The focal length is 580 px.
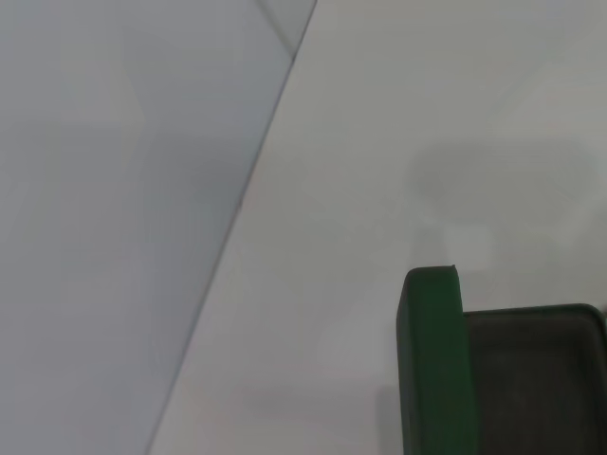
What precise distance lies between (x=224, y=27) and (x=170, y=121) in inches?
3.47

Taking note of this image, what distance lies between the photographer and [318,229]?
419 mm

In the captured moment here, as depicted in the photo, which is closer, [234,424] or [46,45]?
[46,45]

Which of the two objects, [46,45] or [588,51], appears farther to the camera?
[588,51]

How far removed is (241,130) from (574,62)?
238 mm

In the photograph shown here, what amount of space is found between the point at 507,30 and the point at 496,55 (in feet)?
0.073

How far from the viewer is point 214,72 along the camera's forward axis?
16.34 inches

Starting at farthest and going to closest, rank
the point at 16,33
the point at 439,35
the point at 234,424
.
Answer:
the point at 439,35 → the point at 234,424 → the point at 16,33

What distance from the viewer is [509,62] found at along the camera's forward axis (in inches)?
16.18

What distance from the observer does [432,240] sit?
37.8 centimetres

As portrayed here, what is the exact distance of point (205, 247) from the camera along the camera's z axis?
0.426 metres

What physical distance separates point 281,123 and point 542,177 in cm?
21.0

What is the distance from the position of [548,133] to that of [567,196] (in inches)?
1.88

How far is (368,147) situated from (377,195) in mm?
43

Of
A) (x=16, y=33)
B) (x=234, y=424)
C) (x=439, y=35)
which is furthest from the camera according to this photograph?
(x=439, y=35)

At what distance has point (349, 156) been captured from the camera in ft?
1.431

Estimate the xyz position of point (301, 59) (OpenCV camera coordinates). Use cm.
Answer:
(0.3, -14.8, 50.2)

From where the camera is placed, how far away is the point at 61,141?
1.019 feet

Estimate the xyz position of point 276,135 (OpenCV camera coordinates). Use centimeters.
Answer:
(-1.7, -7.9, 47.7)

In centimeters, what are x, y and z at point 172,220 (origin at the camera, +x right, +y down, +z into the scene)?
(-8.5, -0.7, 39.4)

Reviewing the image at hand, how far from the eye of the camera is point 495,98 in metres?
0.404

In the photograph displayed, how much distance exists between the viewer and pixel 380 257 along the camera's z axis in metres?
0.388

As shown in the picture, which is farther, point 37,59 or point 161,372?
point 161,372
